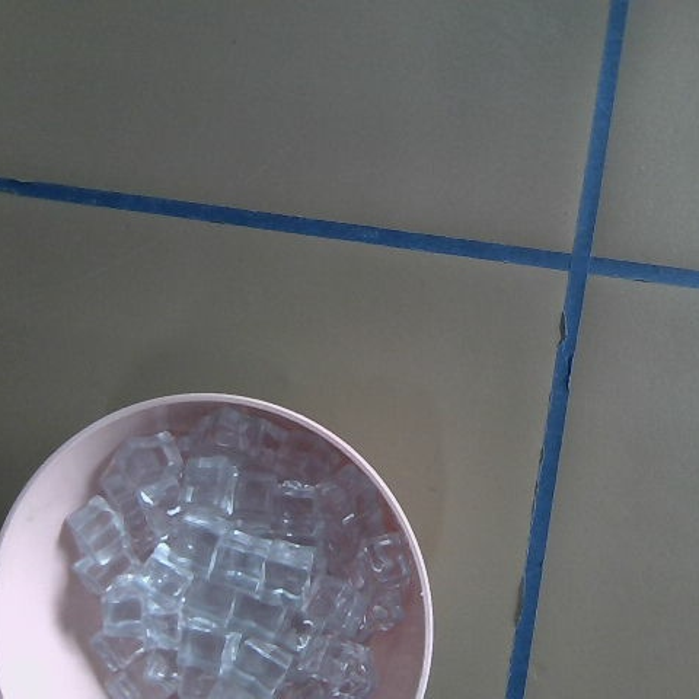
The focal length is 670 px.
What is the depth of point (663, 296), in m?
0.380
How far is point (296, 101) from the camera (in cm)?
39.8
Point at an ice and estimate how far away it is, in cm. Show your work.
Location: (241, 554)
Edge pixels: (234, 585), (246, 533)
Size in pixels = √((246 - 234)² + (585 - 533)²) = 53 px
Physical size ≈ 2.5 cm
Depth = focal length × physical size / size in pixels = 670 × 2.5 / 53 = 31.6 cm
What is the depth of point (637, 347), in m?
0.380
